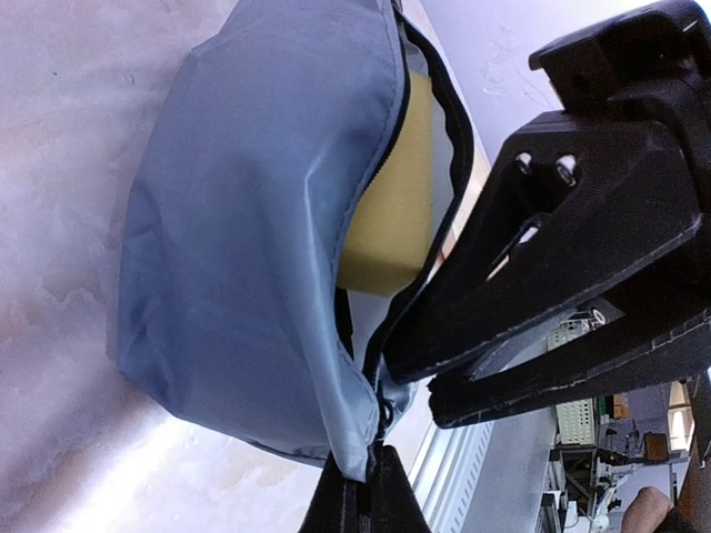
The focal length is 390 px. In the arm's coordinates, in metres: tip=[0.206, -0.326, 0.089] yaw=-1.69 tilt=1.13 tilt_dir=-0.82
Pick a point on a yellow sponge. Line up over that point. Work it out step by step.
Yellow sponge: at (389, 238)
Going straight down, the gripper lands at: (195, 432)
Offset right in the picture ≈ -0.014 m, after correcting for the viewing angle (in raw pixels, the point is right of the landing spot)
Offset up in the picture ≈ 0.053 m
Picture right, in the arm's axes = (cos(yaw), sin(yaw)) = (cos(-1.69), sin(-1.69)) = (-0.119, -0.993)
Picture up, in the arm's axes = (-sin(yaw), cos(yaw)) = (0.993, -0.119)
Move = offset right * picture right + offset up * picture up = -0.014 * (-0.119, -0.993) + 0.053 * (0.993, -0.119) = (0.054, 0.008) m
Goal = tip + move = (0.206, -0.326) + (0.054, 0.008) = (0.260, -0.318) m
Length of the move = sqrt(0.054^2 + 0.008^2) = 0.055 m
Already lined up (within 0.02 m)? 0.055 >= 0.02, so no
